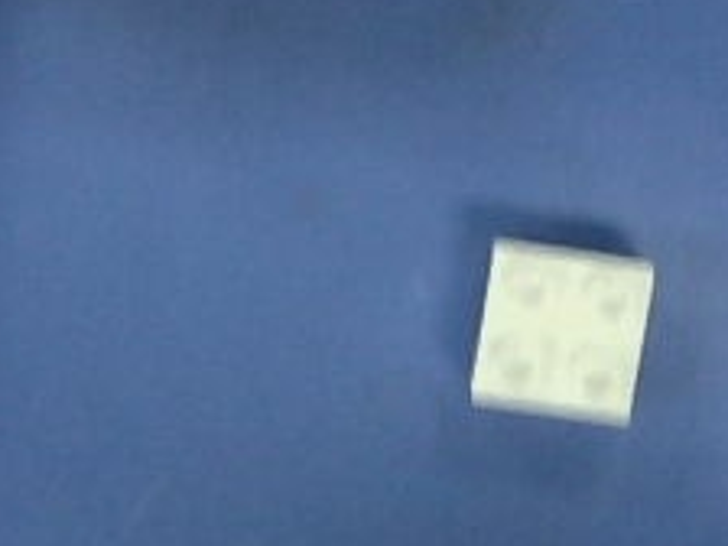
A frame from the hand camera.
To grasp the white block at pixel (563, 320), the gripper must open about 3.3 cm.
